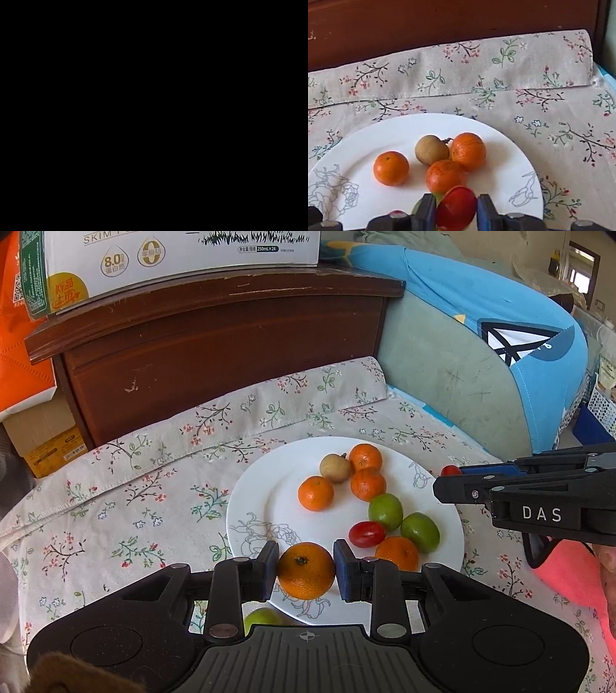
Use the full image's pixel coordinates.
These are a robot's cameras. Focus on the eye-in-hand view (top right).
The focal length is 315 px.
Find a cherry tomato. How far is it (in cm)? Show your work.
Position in the image: (457, 209)
Endpoints: (442, 200), (471, 221)
Size in pixels = √((471 - 442)² + (221 - 200)²) = 36 px
Real size ≈ 1.6 cm
Depth = focal length × real size / size in pixels = 315 × 1.6 / 36 = 14.0 cm
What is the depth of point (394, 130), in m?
0.31
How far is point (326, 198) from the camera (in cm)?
25.4
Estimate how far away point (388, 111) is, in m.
0.35
